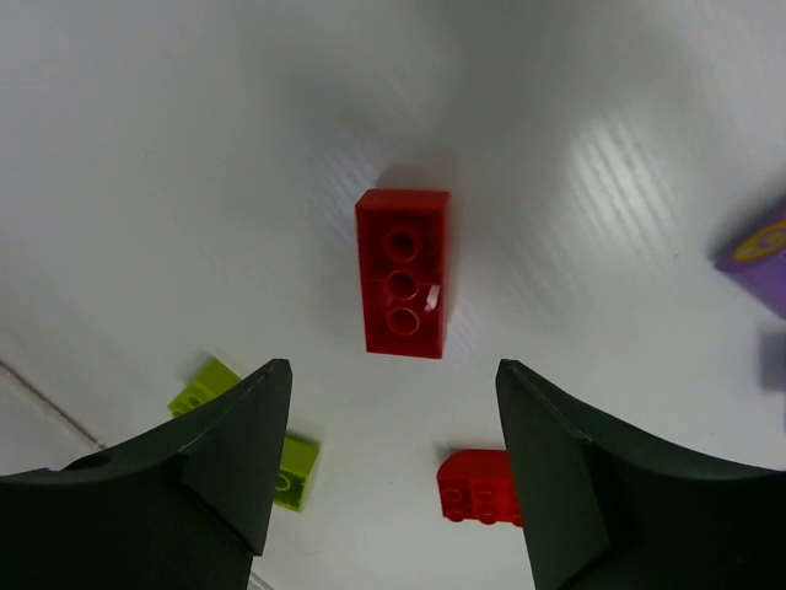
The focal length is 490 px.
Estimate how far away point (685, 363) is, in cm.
19.8
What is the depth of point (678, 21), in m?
0.142
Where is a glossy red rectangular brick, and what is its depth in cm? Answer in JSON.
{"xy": [402, 224], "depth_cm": 16.9}
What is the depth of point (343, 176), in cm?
18.7
